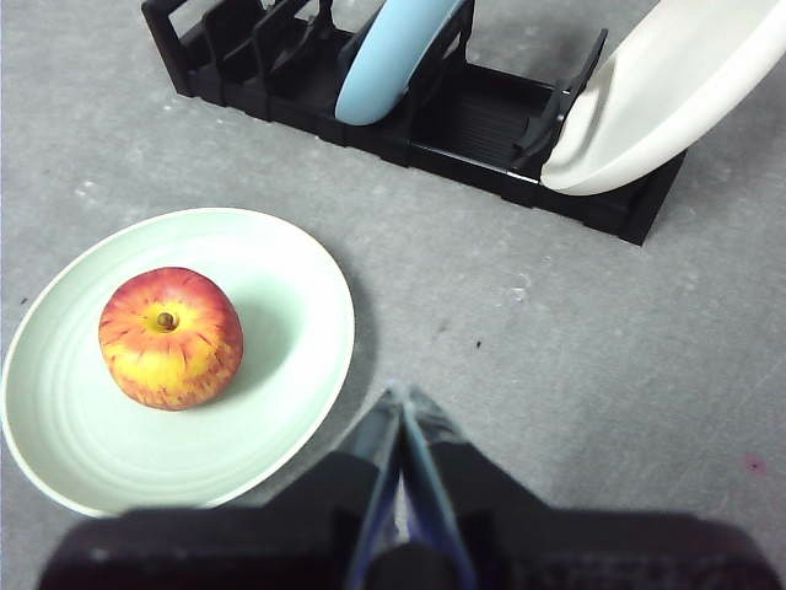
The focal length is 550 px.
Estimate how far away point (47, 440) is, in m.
0.295
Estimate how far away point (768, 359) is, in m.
0.326
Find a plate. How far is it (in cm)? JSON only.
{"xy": [289, 320], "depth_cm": 35.1}
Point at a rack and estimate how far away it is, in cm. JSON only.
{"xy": [479, 129], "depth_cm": 43.8}
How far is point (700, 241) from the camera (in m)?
0.376
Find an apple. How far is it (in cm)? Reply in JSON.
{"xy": [170, 336], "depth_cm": 27.2}
